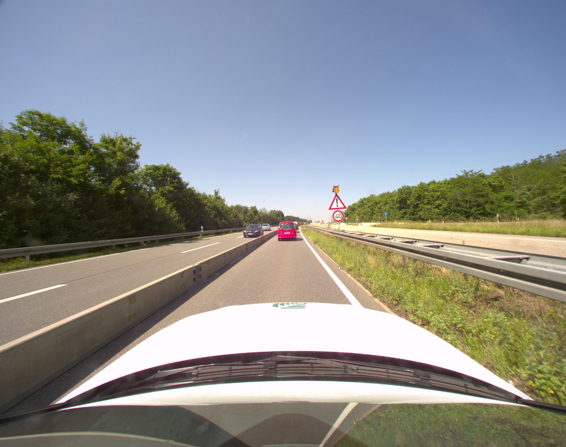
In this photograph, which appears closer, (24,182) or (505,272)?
(505,272)

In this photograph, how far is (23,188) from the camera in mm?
10204

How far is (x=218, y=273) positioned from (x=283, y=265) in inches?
88.6

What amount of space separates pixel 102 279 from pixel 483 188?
2136 inches

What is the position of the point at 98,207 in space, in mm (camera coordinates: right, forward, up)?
(-11816, 13280, 919)

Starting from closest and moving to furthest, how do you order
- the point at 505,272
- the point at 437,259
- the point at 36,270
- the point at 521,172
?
1. the point at 505,272
2. the point at 437,259
3. the point at 36,270
4. the point at 521,172

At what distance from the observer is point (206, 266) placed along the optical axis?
5.97 m

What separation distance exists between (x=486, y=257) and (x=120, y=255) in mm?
14178

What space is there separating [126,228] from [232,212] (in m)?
35.7

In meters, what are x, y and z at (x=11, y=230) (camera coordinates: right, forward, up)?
(-11.62, 8.93, -0.35)

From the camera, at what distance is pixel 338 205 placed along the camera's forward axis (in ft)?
43.5

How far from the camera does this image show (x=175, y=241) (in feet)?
60.4

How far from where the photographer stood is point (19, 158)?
10.1 m

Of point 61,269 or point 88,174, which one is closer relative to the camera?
point 61,269

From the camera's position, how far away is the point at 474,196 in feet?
127

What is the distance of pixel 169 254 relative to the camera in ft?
36.5

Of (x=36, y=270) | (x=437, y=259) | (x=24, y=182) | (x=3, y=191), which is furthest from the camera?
(x=24, y=182)

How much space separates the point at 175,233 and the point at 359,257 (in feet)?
69.3

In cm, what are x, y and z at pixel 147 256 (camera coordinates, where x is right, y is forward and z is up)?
(-701, 1064, -169)

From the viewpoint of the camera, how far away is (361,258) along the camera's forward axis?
258 inches

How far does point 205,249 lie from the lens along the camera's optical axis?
13066mm

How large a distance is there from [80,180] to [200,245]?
7.74 m
